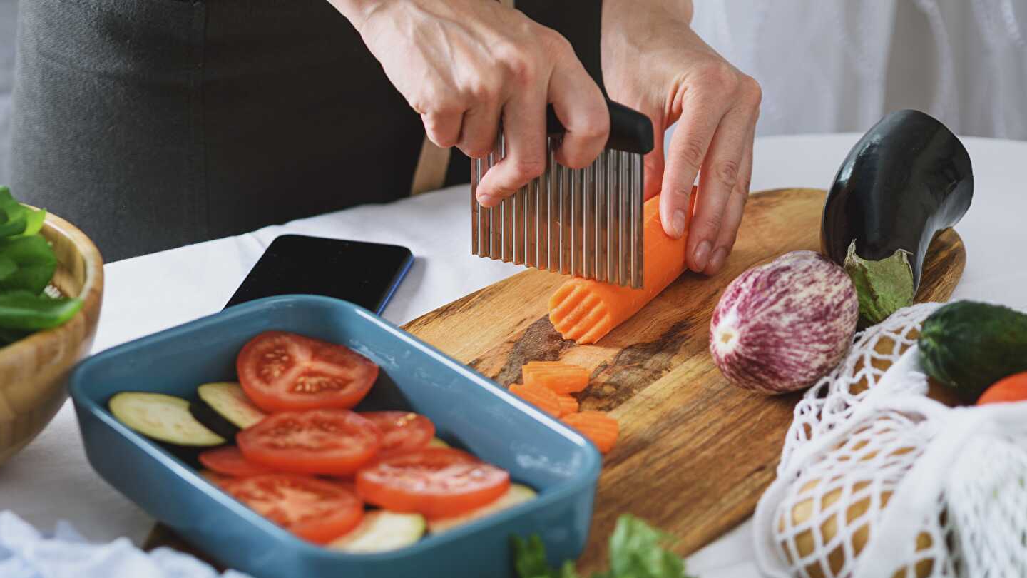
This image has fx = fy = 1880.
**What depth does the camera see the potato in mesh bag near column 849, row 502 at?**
roughly 0.793 metres

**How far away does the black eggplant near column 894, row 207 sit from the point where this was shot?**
roughly 1.007 metres

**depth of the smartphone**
roughly 1.044 metres

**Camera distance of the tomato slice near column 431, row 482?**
roughly 0.783 metres

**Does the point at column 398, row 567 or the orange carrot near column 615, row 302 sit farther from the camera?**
the orange carrot near column 615, row 302

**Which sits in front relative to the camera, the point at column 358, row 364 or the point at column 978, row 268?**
the point at column 358, row 364

